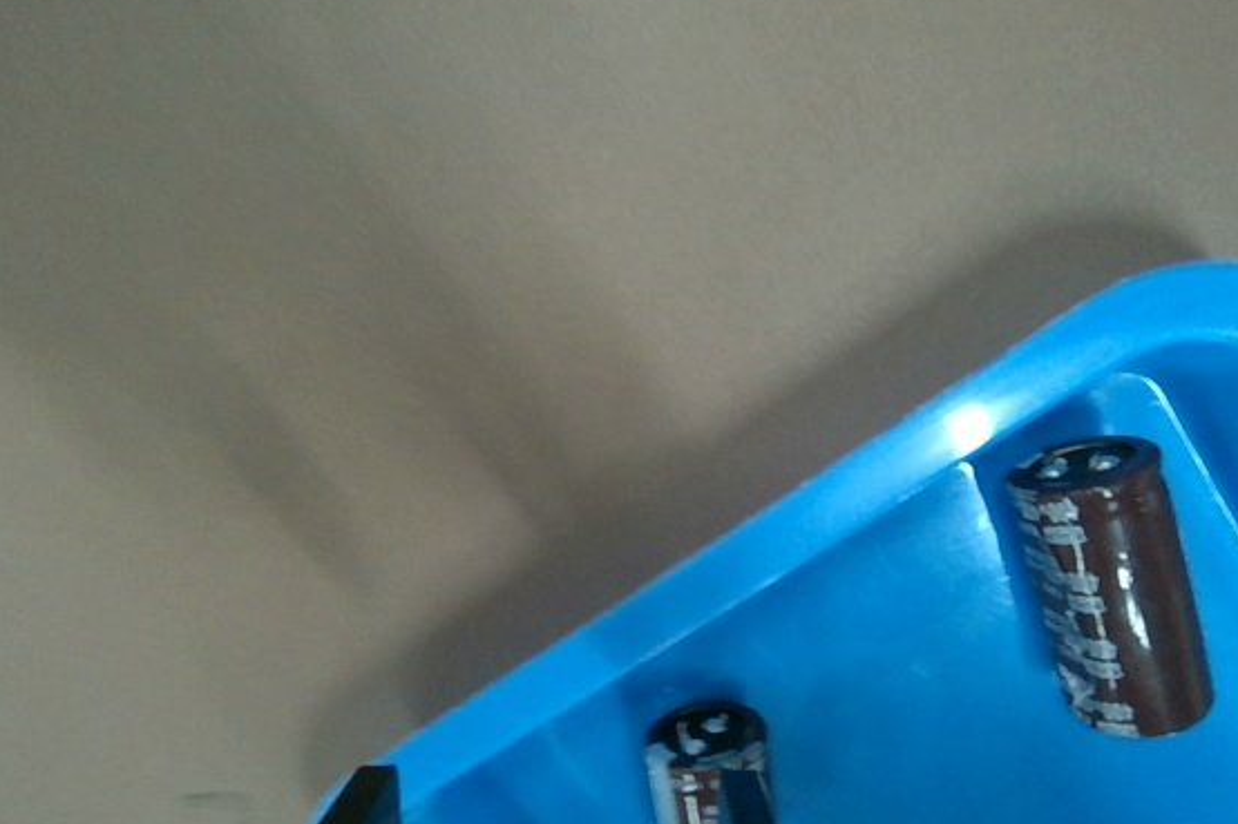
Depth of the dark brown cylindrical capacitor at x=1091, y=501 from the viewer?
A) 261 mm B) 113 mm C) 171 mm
C) 171 mm
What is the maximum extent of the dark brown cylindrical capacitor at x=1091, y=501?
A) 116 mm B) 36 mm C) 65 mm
C) 65 mm
